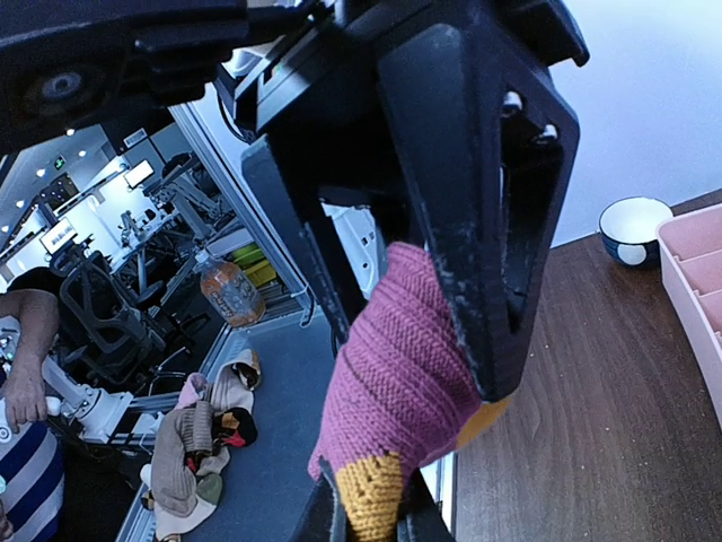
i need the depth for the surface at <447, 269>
2.9 in.
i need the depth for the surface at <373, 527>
2.4 in.
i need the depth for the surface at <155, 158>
136.2 in.
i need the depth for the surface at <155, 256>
130.2 in.
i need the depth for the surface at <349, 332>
3.6 in.
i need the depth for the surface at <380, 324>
3.3 in.
